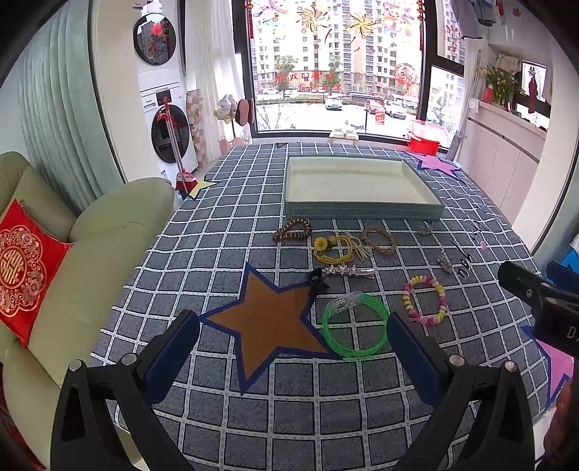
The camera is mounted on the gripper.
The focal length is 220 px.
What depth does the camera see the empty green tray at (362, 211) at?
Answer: 34.4 centimeters
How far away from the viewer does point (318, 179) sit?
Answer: 45.6 centimeters
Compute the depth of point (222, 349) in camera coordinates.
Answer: 20.7 centimeters
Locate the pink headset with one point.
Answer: not in frame
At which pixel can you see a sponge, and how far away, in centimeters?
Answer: can't see any sponge
